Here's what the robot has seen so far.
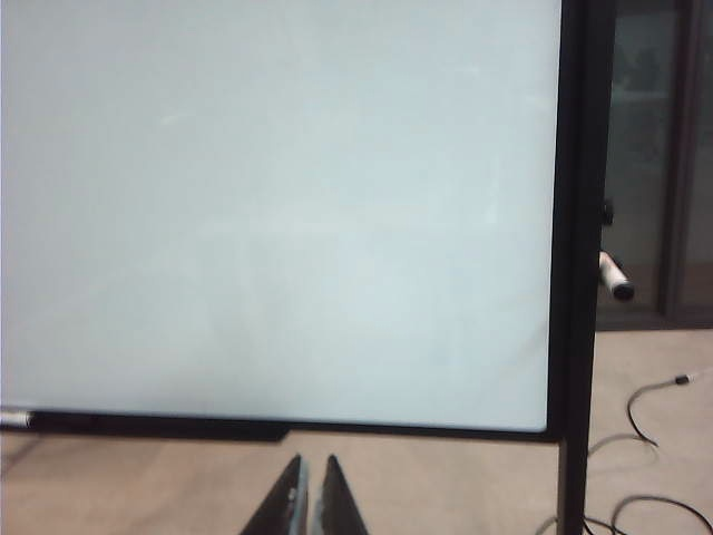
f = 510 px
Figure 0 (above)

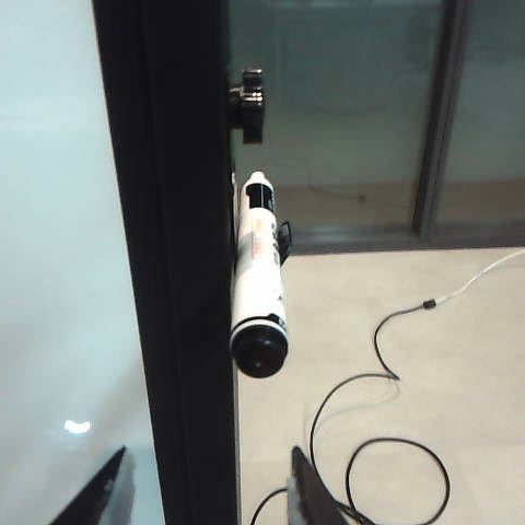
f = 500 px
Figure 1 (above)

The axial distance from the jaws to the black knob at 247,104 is 9 centimeters.
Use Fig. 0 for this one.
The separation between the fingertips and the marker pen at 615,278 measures 38 centimeters.
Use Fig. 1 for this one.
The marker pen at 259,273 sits 7 centimeters from the gripper's fingertips.
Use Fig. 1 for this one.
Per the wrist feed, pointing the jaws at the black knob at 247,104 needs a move up.
